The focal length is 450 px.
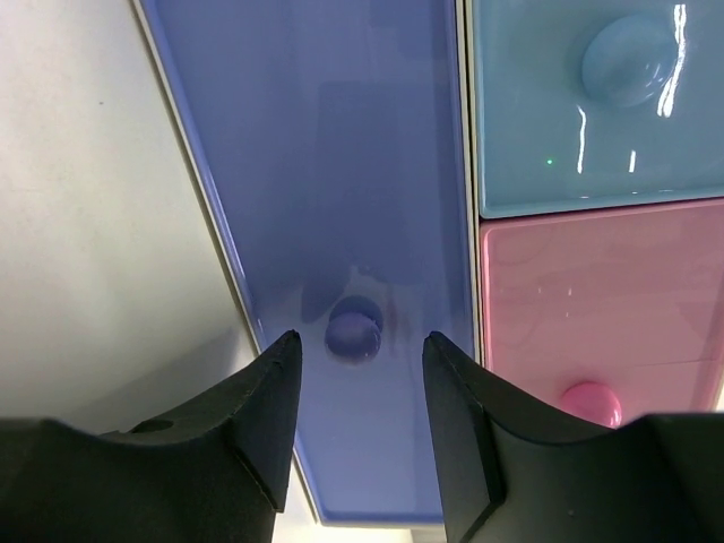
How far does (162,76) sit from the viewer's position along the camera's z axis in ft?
0.386

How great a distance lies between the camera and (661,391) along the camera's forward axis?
0.153m

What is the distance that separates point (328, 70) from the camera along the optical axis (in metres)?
0.115

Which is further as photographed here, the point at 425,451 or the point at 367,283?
the point at 425,451

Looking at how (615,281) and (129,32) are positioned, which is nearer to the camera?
(129,32)

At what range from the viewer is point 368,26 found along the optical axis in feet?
0.357

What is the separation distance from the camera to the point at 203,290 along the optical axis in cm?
13.1

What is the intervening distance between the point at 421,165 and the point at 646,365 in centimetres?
10.3

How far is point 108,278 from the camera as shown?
0.093m

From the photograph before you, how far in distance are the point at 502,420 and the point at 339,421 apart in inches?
4.47

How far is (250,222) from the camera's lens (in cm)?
13.9

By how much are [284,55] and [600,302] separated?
0.117m

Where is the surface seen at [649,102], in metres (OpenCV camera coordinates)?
(0.069, -0.043, 0.109)

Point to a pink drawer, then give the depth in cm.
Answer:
[588, 294], 13.8 cm

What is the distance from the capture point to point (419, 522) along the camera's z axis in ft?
0.658

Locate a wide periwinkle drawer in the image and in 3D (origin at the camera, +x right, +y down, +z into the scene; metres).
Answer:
(328, 192), at (-0.012, -0.025, 0.132)

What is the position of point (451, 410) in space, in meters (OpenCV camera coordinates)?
(0.019, 0.030, 0.101)

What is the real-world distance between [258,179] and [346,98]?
0.116 ft

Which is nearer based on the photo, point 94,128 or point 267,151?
point 94,128

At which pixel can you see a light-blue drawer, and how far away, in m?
(577, 113), 0.113 m
